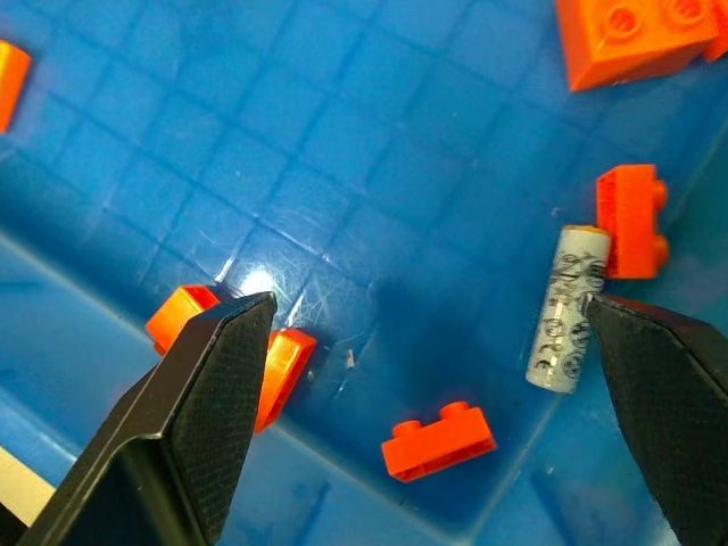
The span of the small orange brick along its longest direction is 3.2 cm.
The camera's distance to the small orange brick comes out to 12.3 cm.
